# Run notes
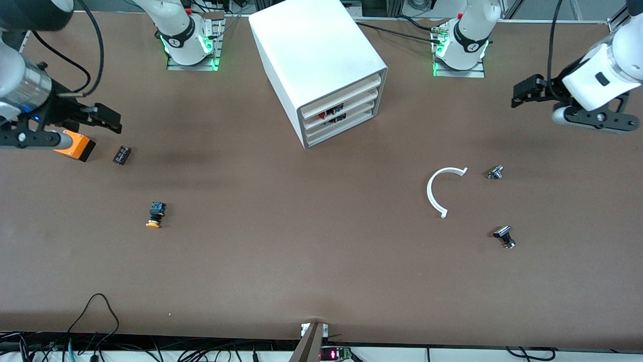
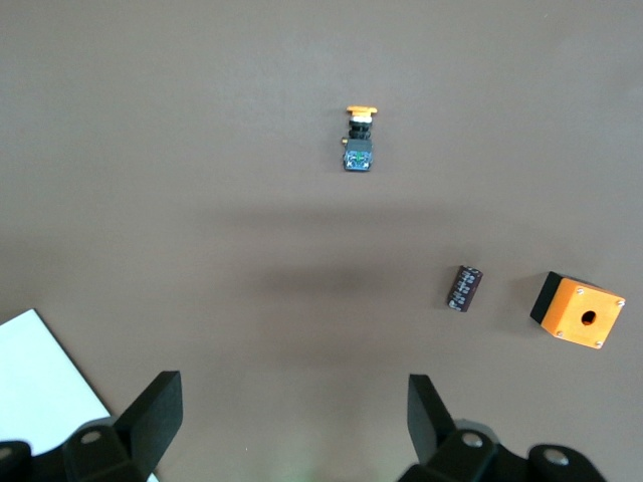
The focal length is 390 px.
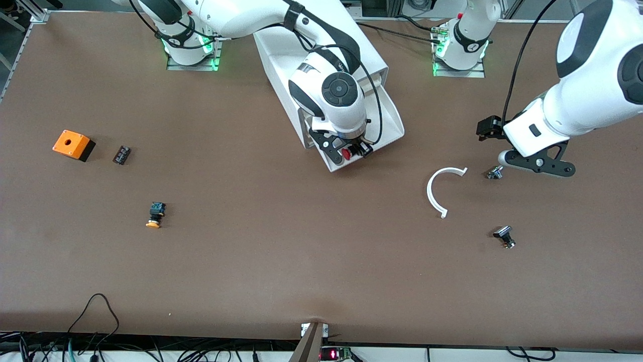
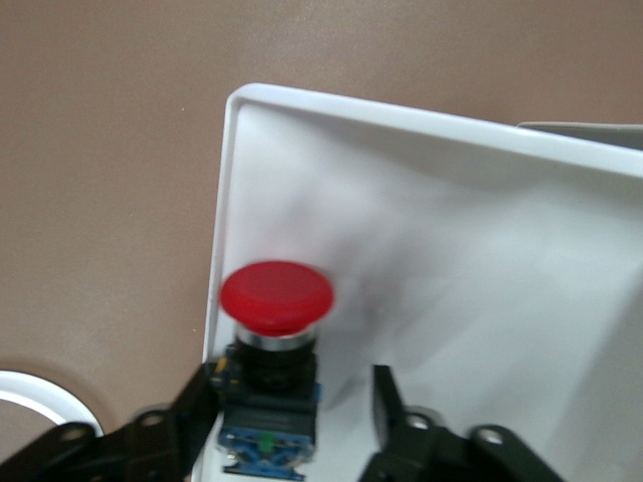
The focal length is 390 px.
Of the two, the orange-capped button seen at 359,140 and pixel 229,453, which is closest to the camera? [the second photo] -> the orange-capped button seen at 359,140
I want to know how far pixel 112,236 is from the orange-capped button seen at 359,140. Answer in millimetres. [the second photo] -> roughly 371 millimeters
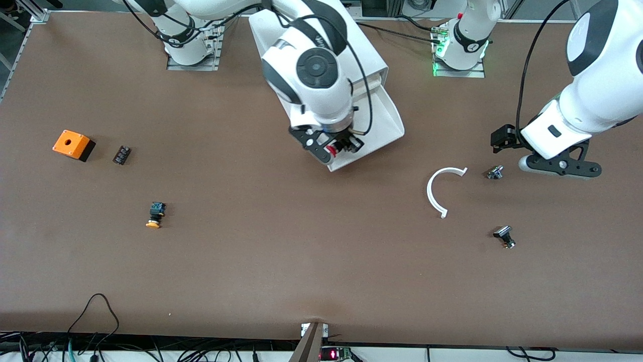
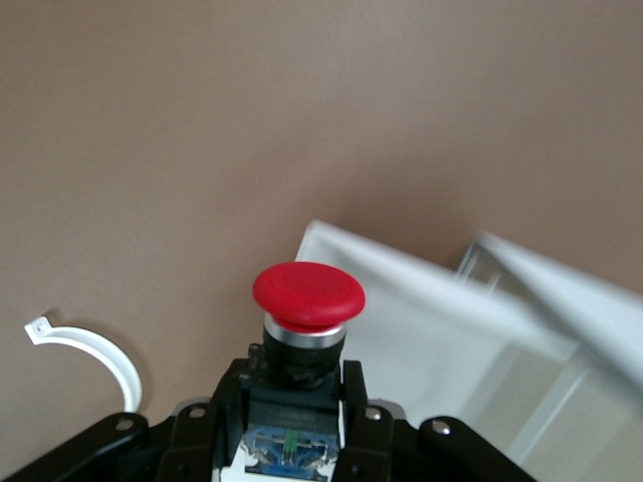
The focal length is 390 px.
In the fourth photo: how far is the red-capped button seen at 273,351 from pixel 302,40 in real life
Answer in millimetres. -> roughly 210 millimeters
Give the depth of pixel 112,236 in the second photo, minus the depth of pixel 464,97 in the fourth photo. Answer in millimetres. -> 284 millimeters
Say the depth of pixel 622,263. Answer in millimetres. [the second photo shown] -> roughly 569 millimeters
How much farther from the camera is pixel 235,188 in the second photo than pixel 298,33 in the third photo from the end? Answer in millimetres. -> 281 millimeters
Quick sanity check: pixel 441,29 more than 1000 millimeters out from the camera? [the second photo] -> no
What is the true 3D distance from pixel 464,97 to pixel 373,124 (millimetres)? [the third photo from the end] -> roughly 178 millimeters
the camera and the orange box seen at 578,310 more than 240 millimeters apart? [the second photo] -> yes
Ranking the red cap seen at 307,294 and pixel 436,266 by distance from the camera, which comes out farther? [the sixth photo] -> pixel 436,266
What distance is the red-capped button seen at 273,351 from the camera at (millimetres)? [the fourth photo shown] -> roughly 132 millimeters
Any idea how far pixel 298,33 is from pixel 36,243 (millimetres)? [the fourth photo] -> roughly 258 millimeters
